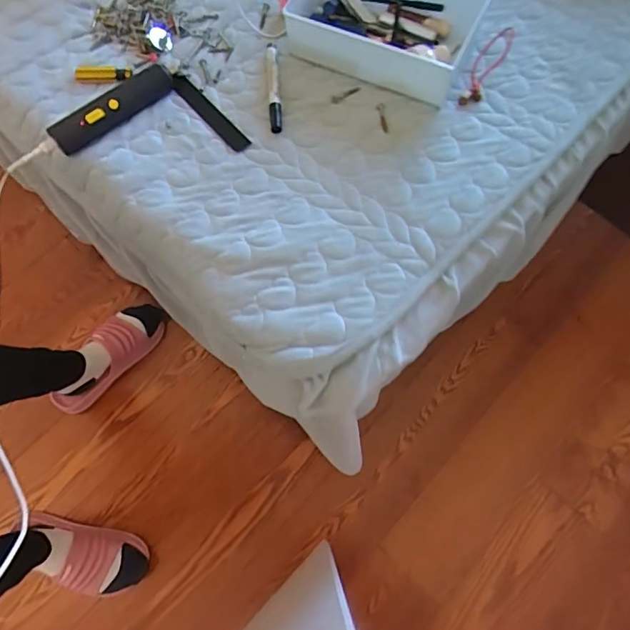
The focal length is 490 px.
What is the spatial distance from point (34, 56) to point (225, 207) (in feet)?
1.078

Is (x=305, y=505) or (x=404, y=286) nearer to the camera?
(x=404, y=286)

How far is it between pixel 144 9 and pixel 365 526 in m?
0.881

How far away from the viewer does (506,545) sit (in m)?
0.864

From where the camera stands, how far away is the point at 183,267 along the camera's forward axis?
536 mm

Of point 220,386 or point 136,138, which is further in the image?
point 220,386

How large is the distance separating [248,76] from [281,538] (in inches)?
29.54

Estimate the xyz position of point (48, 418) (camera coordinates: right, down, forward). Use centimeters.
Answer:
(-49.5, 19.1, 90.3)

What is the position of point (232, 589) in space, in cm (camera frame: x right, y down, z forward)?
(-14.4, 47.9, 84.9)

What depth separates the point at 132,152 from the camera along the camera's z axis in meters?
0.578

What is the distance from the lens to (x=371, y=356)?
49.9 cm

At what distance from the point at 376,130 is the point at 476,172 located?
13.2 centimetres

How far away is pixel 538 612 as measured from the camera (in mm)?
869

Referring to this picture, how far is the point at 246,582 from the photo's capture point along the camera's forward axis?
2.800 feet

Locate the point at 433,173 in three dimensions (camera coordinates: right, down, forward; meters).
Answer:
(0.139, -0.165, 0.568)

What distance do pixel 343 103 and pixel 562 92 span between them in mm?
276

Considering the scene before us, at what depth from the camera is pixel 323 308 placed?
0.504 meters

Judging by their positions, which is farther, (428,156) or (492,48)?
(492,48)

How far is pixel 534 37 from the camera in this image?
666 mm

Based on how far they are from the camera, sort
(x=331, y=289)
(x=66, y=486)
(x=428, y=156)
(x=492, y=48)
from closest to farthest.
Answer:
(x=331, y=289) < (x=428, y=156) < (x=492, y=48) < (x=66, y=486)

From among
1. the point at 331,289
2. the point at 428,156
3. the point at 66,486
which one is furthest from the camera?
the point at 66,486

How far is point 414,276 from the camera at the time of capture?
521 mm

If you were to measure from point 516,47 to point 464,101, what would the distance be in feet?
0.404
